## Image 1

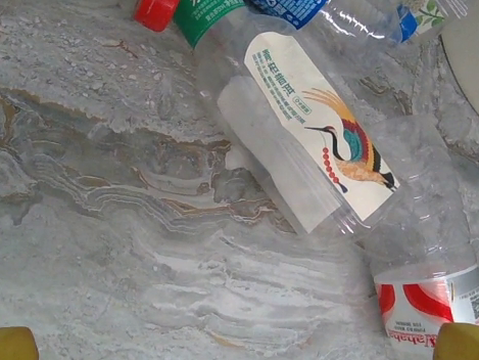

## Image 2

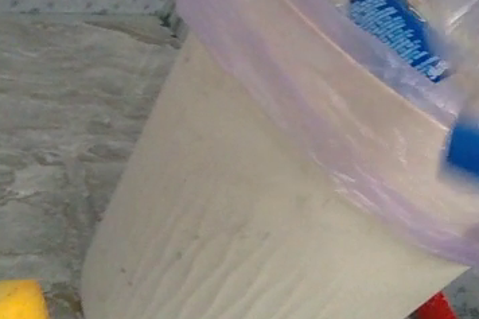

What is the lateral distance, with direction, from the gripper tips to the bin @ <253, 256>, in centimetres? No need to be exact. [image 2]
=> 2 centimetres to the left
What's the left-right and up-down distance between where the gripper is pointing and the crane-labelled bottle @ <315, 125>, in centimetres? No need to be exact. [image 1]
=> 5 centimetres to the right, 1 centimetre up
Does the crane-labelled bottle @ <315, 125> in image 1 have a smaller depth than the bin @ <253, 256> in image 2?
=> yes
